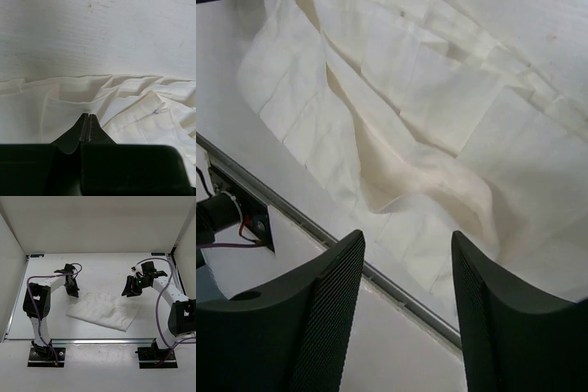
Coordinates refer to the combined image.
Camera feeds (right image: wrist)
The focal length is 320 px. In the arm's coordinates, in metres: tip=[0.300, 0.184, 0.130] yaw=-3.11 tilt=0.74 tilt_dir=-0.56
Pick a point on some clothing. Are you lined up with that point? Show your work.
Clothing: pixel (436, 138)
Spot straight below the gripper: (511, 161)
Error right in the image ≈ -0.066 m
Error up in the image ≈ 0.004 m
Image right, in the arm's axes = (cos(yaw), sin(yaw)) = (cos(-3.11), sin(-3.11)) = (-1.000, -0.032)
Image up, in the arm's axes = (-sin(yaw), cos(yaw)) = (0.032, -1.000)
Move = error right * image right + error up * image up = -0.066 * (-1.000, -0.032) + 0.004 * (0.032, -1.000) = (0.066, -0.002) m
New position = tip + move = (0.300, 0.184) + (0.066, -0.002) = (0.366, 0.182) m
Length of the move = sqrt(0.066^2 + (-0.002)^2) = 0.066 m
Lined up (within 0.02 m)? 0.066 >= 0.02, so no
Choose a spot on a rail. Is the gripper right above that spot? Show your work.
Rail: pixel (322, 237)
Spot straight below the gripper: (511, 161)
Error right in the image ≈ -0.264 m
Error up in the image ≈ -0.187 m
Image right, in the arm's axes = (cos(yaw), sin(yaw)) = (cos(-3.11), sin(-3.11)) = (-1.000, -0.032)
Image up, in the arm's axes = (-sin(yaw), cos(yaw)) = (0.032, -1.000)
Move = error right * image right + error up * image up = -0.264 * (-1.000, -0.032) + (-0.187) * (0.032, -1.000) = (0.258, 0.195) m
New position = tip + move = (0.300, 0.184) + (0.258, 0.195) = (0.558, 0.379) m
Length of the move = sqrt(0.258^2 + 0.195^2) = 0.323 m
Lined up (within 0.02 m)? 0.323 >= 0.02, so no
